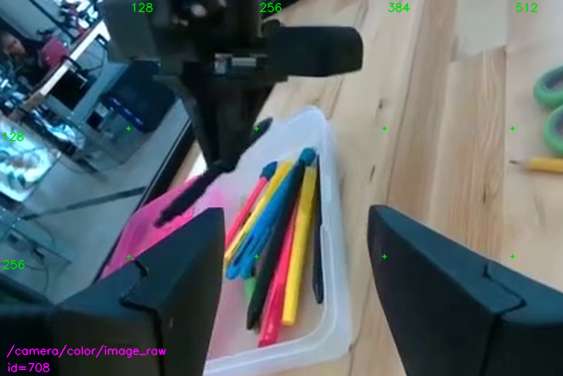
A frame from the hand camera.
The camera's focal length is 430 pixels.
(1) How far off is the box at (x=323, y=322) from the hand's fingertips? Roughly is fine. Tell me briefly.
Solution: Something like 16 cm.
